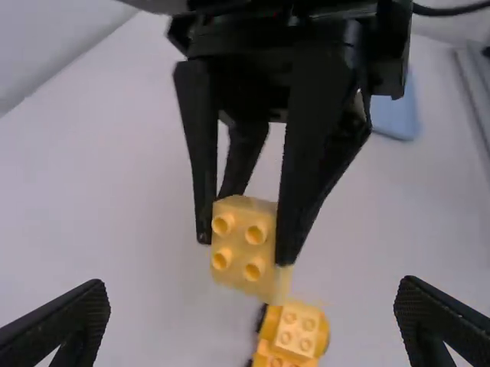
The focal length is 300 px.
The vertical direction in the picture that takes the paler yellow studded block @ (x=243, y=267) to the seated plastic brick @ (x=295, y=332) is down.
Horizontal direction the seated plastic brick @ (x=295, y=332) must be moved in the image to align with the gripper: left.
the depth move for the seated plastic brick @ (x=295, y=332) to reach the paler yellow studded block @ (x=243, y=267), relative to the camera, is closer
